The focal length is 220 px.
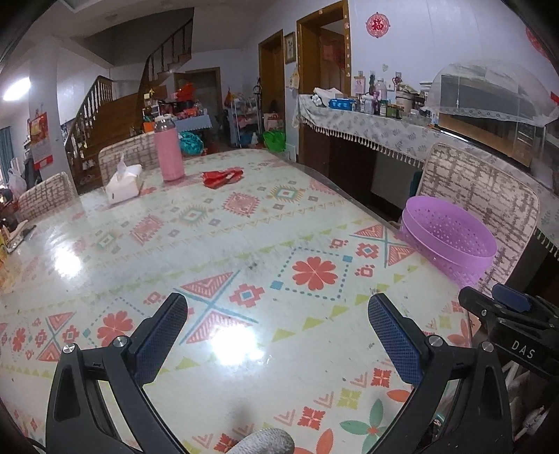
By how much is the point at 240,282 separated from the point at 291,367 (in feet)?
0.373

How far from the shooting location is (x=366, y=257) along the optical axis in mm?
264

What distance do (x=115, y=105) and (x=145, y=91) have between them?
1157mm

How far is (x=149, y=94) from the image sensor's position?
214.4 cm

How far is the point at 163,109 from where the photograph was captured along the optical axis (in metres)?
2.450

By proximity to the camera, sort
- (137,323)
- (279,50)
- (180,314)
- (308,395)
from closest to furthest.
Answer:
1. (180,314)
2. (308,395)
3. (137,323)
4. (279,50)

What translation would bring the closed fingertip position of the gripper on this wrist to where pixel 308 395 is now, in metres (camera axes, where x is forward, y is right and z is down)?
(0.002, 0.024, 0.094)

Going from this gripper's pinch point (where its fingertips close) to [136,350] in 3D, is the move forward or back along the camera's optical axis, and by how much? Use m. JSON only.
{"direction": "back", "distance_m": 0.074}

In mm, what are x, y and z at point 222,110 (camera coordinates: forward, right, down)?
(4151, -1250, -2736)

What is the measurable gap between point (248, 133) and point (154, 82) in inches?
103.14

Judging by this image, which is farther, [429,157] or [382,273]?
[429,157]

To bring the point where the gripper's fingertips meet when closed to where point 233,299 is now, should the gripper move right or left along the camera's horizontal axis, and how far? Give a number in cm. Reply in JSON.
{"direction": "left", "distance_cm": 4.8}

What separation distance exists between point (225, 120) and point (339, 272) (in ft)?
15.192

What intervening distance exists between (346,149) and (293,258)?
1.509 metres

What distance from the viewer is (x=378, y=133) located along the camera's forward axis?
1006mm

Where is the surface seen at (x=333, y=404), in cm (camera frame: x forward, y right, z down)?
(12.3, 4.3, 13.4)

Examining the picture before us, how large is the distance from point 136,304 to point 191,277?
3.15 inches

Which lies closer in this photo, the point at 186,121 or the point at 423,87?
the point at 423,87

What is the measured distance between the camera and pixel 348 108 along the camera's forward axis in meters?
1.195

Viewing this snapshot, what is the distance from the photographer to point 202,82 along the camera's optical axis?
3712 millimetres

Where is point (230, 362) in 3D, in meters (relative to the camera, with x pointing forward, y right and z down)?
(0.158, -0.042, 0.113)

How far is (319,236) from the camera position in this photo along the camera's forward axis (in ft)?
0.999

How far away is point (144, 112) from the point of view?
215.4cm

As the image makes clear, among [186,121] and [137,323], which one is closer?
[137,323]

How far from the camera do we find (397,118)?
955mm

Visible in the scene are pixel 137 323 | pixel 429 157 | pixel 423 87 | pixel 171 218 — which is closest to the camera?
pixel 137 323

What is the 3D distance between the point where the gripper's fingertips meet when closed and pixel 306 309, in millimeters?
90
